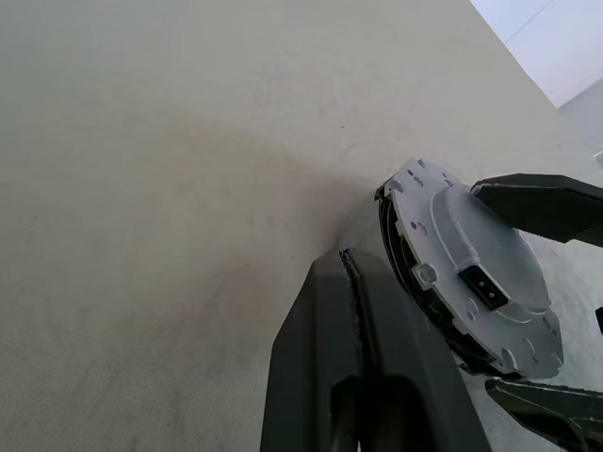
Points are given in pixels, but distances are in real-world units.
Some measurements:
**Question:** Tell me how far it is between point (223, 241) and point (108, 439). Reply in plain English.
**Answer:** Best guess: 2.3 inches.

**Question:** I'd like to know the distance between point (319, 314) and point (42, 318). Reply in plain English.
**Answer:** Close to 2.6 inches.

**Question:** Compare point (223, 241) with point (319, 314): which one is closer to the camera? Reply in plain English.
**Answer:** That's point (319, 314).

